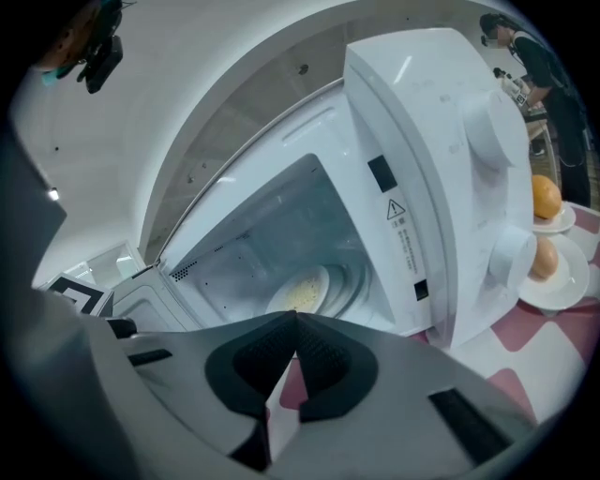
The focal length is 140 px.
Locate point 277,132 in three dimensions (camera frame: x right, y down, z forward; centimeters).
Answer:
(-1.4, -7.0, 8.0)

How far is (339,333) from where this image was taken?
0.068 metres

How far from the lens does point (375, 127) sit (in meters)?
0.064

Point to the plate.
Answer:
(302, 293)

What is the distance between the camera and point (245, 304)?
12.48 inches

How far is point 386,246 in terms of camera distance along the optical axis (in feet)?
0.296

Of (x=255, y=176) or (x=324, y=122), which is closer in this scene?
(x=324, y=122)

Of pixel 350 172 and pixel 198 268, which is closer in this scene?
pixel 350 172

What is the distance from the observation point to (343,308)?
183 millimetres

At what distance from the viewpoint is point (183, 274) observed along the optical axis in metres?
0.210

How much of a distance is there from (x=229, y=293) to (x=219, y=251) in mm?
103

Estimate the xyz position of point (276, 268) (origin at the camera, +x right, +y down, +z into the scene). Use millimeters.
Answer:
(-72, 93, 431)

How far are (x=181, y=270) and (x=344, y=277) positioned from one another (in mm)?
295

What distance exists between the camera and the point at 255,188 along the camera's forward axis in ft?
0.316

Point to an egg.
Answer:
[541,259]

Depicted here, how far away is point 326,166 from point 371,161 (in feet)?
0.092

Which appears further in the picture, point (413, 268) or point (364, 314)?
point (364, 314)

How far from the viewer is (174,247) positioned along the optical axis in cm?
14.5

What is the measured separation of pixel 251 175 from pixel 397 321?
0.184 m
